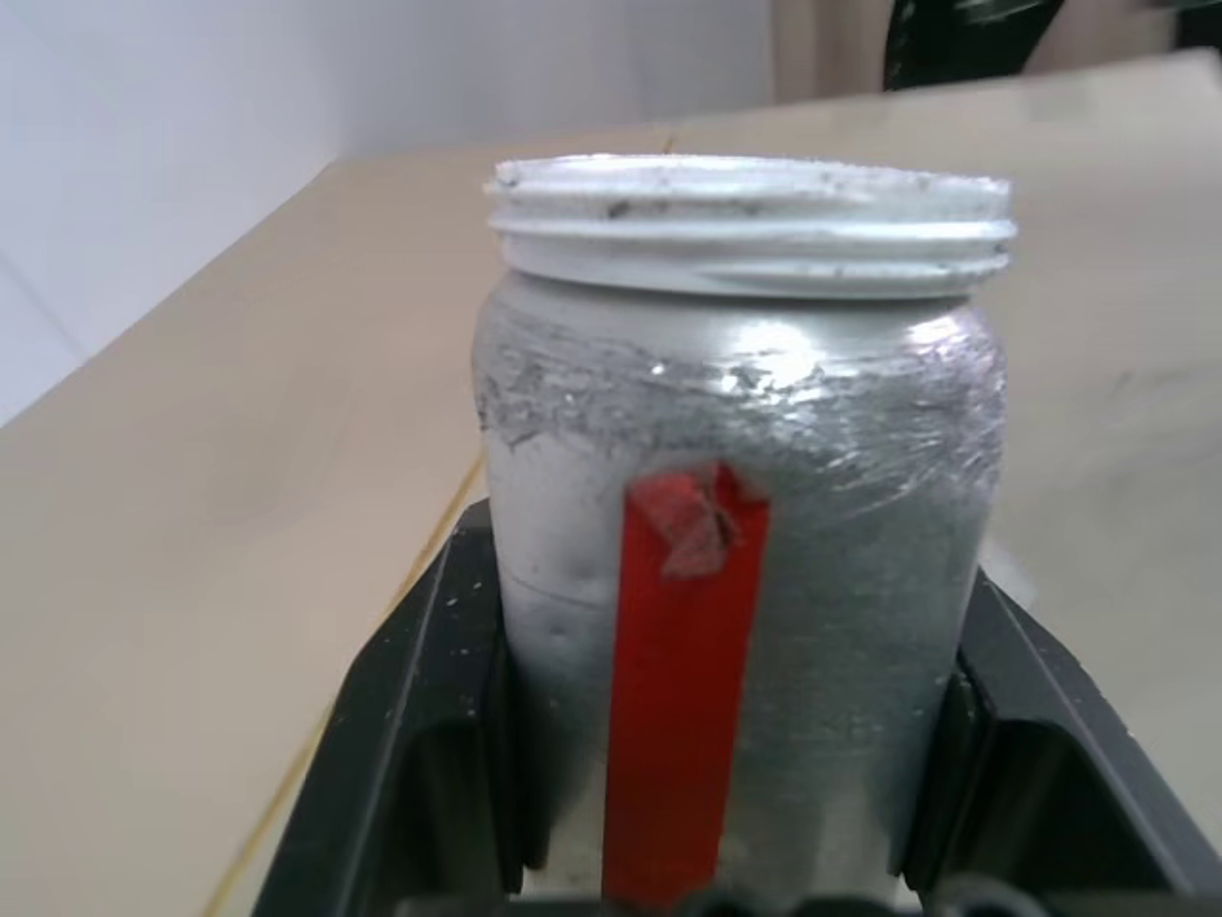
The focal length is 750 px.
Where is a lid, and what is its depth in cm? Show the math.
Position in the image: (684, 224)
Opposite edges: (494, 216), (1011, 236)
Span in the image = sqrt((1011 - 494)^2 + (236 - 216)^2) = 517 px
Real span: about 4.1 cm
Depth = focal length * real span / span in the image = 750 * 4.1 / 517 = 5.9 cm
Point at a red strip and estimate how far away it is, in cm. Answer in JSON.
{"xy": [659, 740], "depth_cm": 5.8}
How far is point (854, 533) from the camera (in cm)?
5.5
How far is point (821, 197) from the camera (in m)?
0.05
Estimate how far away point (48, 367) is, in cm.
57.6
